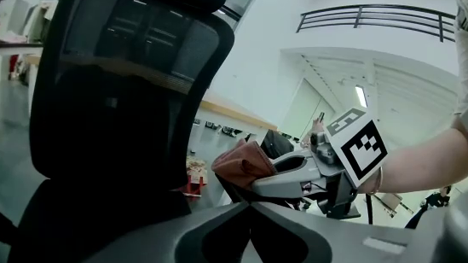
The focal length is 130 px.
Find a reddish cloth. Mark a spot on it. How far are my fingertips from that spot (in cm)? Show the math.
Where the fingertips would meet: at (257, 198), depth ≈ 11.0 cm
Reddish cloth: at (245, 164), depth ≈ 18.7 cm
Forward = object depth - fingertip depth = 18.7 - 11.0 = 7.7 cm
Right of the fingertips ≈ -1.3 cm
Down from the fingertips ≈ -1.6 cm
Straight-line distance = sqrt(forward^2 + right^2 + down^2) = sqrt(7.7^2 + (-1.3)^2 + (-1.6)^2) = 8.0 cm
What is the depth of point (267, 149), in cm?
114.3
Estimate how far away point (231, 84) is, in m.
2.656
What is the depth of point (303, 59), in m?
3.122
